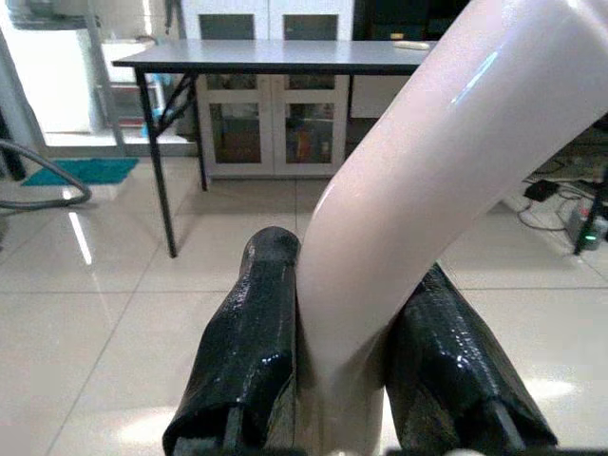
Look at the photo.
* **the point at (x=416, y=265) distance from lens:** 61 millimeters
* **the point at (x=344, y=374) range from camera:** 68 millimeters
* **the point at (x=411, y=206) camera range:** 58 millimeters
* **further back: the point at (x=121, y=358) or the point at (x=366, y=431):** the point at (x=121, y=358)
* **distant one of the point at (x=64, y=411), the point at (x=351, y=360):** the point at (x=64, y=411)
